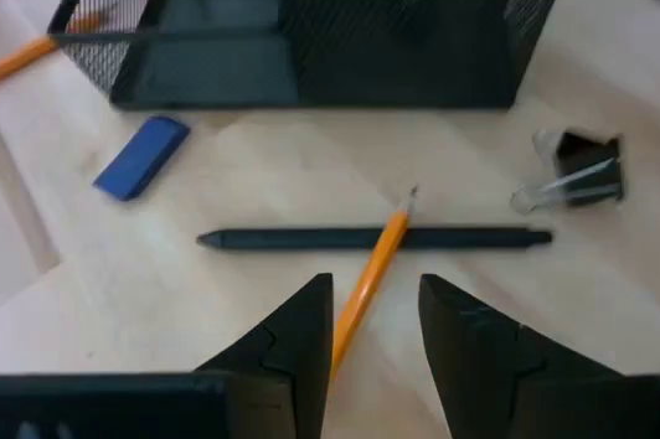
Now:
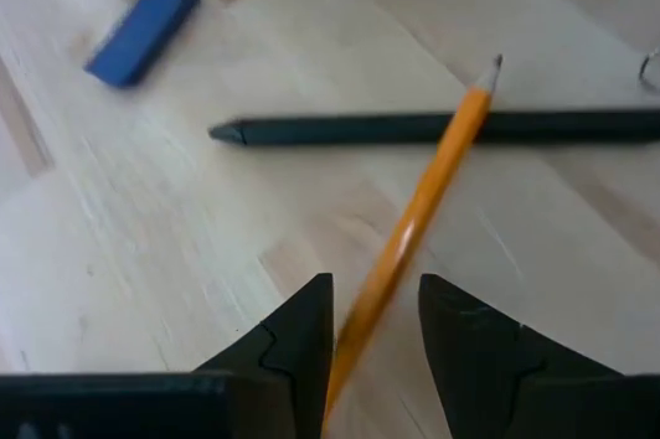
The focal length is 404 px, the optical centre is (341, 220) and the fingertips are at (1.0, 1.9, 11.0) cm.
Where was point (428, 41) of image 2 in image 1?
[365, 171]
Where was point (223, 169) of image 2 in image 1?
[206, 268]
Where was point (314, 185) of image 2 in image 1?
[279, 281]
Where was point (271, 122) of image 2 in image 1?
[246, 231]
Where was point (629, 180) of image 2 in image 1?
[512, 277]
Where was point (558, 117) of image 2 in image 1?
[456, 232]
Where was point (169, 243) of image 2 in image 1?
[160, 330]
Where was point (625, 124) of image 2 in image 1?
[501, 239]
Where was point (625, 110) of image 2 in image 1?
[502, 227]
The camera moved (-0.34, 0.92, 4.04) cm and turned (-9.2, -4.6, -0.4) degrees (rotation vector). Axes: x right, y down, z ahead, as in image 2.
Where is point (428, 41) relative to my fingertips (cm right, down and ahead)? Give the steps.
In image 1: (365, 171)
Lens distortion: small
With the camera's turn undone = (365, 171) rotated by (9.2, 4.6, 0.4) degrees = (400, 103)
Disparity in y = 103 - 41 = 62 px
Pixels from centre = 103 - 220 = -117 px
Depth = (focal length * move down - pixels from centre * move ahead) / disparity = (404 * 0.92 - (-117) * 4.04) / 62 = (371.68 - (-472.68)) / 62 = 844.36 / 62 = 13.6 cm
Right of the camera = (x - centre x) * depth / focal length = (428 - 341) * 13.6 / 404 = 2.9 cm
Down from the camera = (y - centre y) * depth / focal length = (41 - 220) * 13.6 / 404 = -6.0 cm
Offset = (right, down, depth) - fingertips = (2.9, -6.0, 13.6) - (1.0, 1.9, 11.0) = (1.9, -7.9, 2.6) cm
Would closing now pinch that exact spot? no
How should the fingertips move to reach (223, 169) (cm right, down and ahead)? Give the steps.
In image 1: (206, 268)
Lens distortion: small
With the camera's turn undone = (206, 268) rotated by (9.2, 4.6, 0.4) degrees = (242, 202)
Disparity in y = 202 - 169 = 33 px
Pixels from centre = 202 - 220 = -18 px
Depth = (focal length * move down - pixels from centre * move ahead) / disparity = (404 * 0.92 - (-18) * 4.04) / 33 = (371.68 - (-72.72)) / 33 = 444.4 / 33 = 13.5 cm
Right of the camera = (x - centre x) * depth / focal length = (223 - 341) * 13.5 / 404 = -3.9 cm
Down from the camera = (y - centre y) * depth / focal length = (169 - 220) * 13.5 / 404 = -1.7 cm
Offset = (right, down, depth) - fingertips = (-3.9, -1.7, 13.5) - (1.0, 1.9, 11.0) = (-4.9, -3.6, 2.5) cm
Would closing now pinch that exact spot? no
